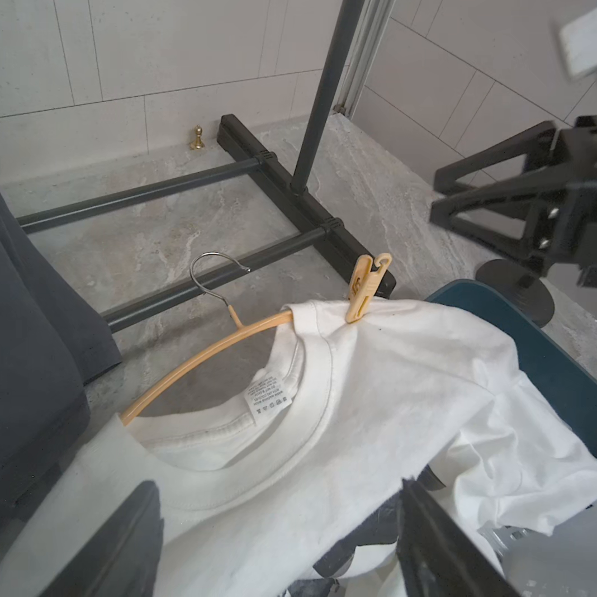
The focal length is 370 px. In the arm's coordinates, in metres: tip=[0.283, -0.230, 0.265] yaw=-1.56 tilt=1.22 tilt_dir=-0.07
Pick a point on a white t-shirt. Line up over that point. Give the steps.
White t-shirt: pixel (380, 385)
Going straight down, the gripper lands at: (227, 567)
Offset right in the image ≈ 0.105 m
Offset up in the image ≈ 0.108 m
Image right, in the arm's axes = (cos(yaw), sin(yaw)) = (cos(-1.56), sin(-1.56)) = (0.011, -1.000)
Image up, in the arm's axes = (-sin(yaw), cos(yaw)) = (1.000, 0.011)
Move = offset right × image right + offset up × image up = 0.105 × (0.011, -1.000) + 0.108 × (1.000, 0.011) = (0.109, -0.104) m
New position = tip + move = (0.283, -0.230) + (0.109, -0.104) = (0.392, -0.334) m
Distance to move = √(0.109² + (-0.104)²) = 0.151 m
Lined up to begin with (within 0.02 m)? 0.151 ≥ 0.02, so no
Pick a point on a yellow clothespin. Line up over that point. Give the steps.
Yellow clothespin: pixel (369, 276)
Going straight down, the gripper lands at: (227, 567)
Offset right in the image ≈ 0.095 m
Offset up in the image ≈ 0.181 m
Image right, in the arm's axes = (cos(yaw), sin(yaw)) = (cos(-1.56), sin(-1.56)) = (0.011, -1.000)
Image up, in the arm's axes = (-sin(yaw), cos(yaw)) = (1.000, 0.011)
Move = offset right × image right + offset up × image up = 0.095 × (0.011, -1.000) + 0.181 × (1.000, 0.011) = (0.182, -0.093) m
New position = tip + move = (0.283, -0.230) + (0.182, -0.093) = (0.465, -0.323) m
Distance to move = √(0.182² + (-0.093)²) = 0.204 m
Lined up to begin with (within 0.02 m)? 0.204 ≥ 0.02, so no
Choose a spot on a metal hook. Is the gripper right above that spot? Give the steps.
Metal hook: pixel (212, 293)
Going straight down, the gripper lands at: (227, 567)
Offset right in the image ≈ -0.030 m
Offset up in the image ≈ 0.245 m
Image right, in the arm's axes = (cos(yaw), sin(yaw)) = (cos(-1.56), sin(-1.56)) = (0.011, -1.000)
Image up, in the arm's axes = (-sin(yaw), cos(yaw)) = (1.000, 0.011)
Move = offset right × image right + offset up × image up = -0.030 × (0.011, -1.000) + 0.245 × (1.000, 0.011) = (0.245, 0.033) m
New position = tip + move = (0.283, -0.230) + (0.245, 0.033) = (0.528, -0.197) m
Distance to move = √(0.245² + 0.033²) = 0.247 m
Lined up (within 0.02 m)? 0.247 ≥ 0.02, so no
